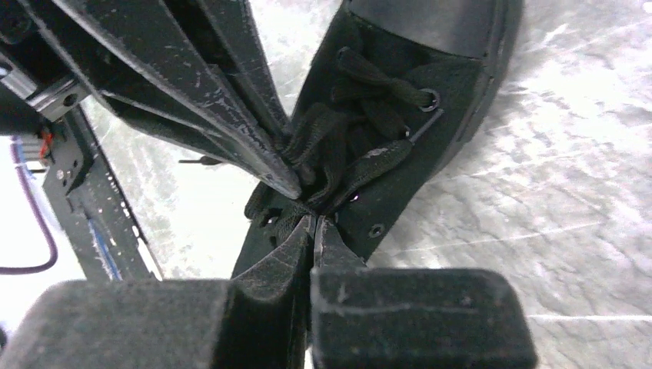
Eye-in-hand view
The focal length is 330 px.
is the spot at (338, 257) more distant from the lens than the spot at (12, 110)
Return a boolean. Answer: False
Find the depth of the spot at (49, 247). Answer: The depth is 38.4 cm.
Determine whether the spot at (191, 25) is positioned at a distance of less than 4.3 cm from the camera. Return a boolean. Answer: False
